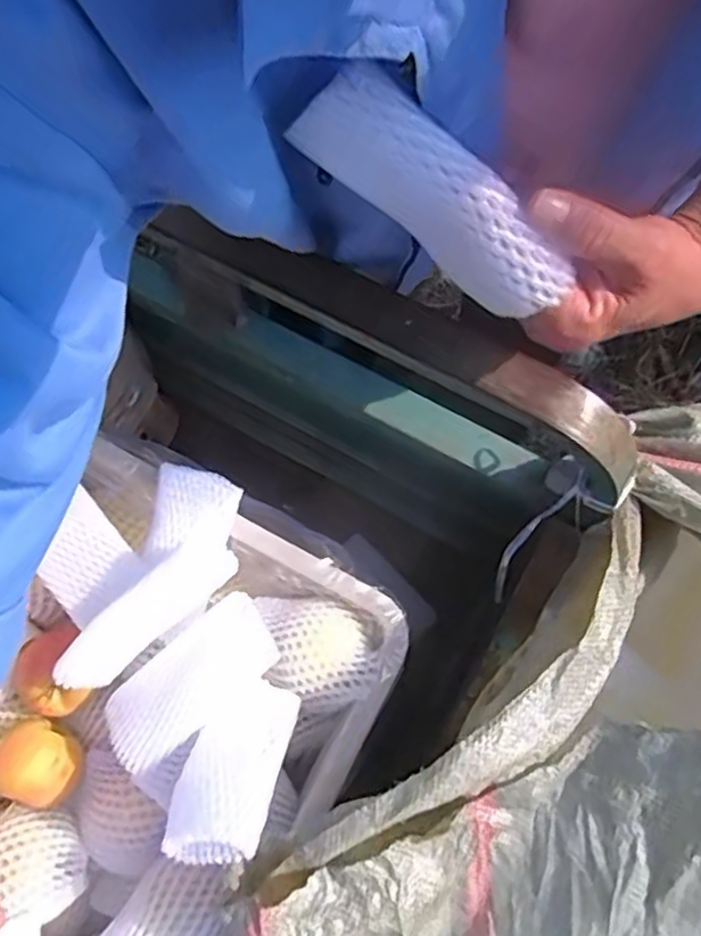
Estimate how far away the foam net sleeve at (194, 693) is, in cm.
51.4
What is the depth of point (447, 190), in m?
0.292
